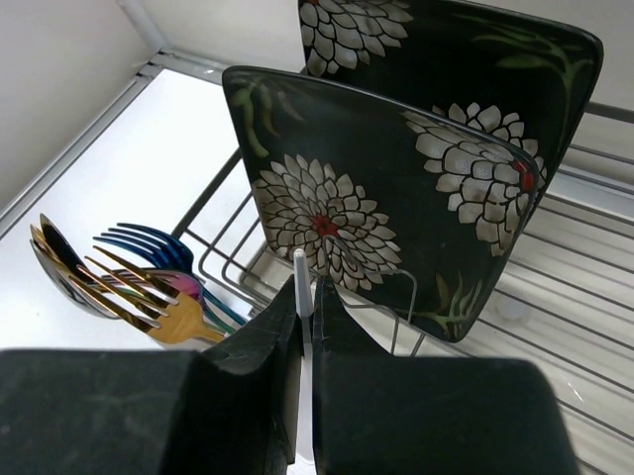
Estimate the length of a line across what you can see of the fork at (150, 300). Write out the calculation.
Real size ≈ 2.8 cm
Edge pixels: (135, 327), (162, 281)
Size in the image = √((162 − 135)² + (327 − 281)²) = 53 px
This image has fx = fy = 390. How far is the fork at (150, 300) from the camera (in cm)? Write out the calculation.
Depth = focal length × real size / size in the image = 390 × 2.8 / 53 = 20.6 cm
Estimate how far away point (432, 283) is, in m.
0.285
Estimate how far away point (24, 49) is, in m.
0.562
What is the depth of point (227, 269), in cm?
44.1
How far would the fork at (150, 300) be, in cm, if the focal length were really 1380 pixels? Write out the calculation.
Depth = focal length × real size / size in the image = 1380 × 2.8 / 53 = 72.9 cm
